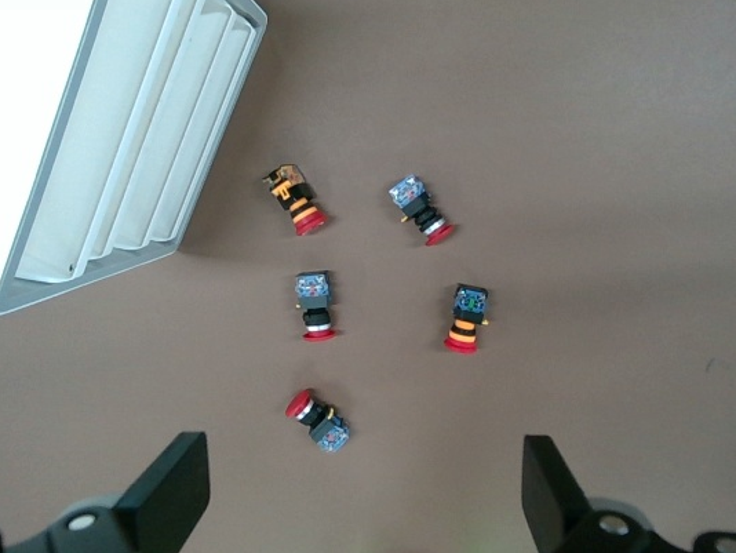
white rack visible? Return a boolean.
True
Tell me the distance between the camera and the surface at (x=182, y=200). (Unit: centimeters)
About 59.2 centimeters
